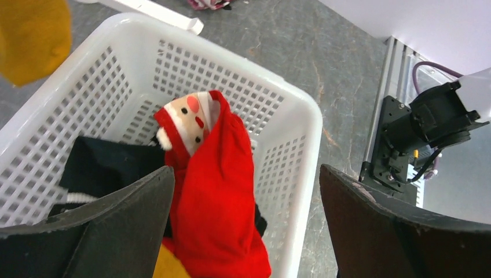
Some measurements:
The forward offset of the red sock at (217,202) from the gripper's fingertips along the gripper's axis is 0.021 m.
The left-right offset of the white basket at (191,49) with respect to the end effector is 0.064 m to the left.
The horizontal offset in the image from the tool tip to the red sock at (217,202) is 0.027 m to the left.
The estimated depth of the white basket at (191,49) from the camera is 0.287 m.
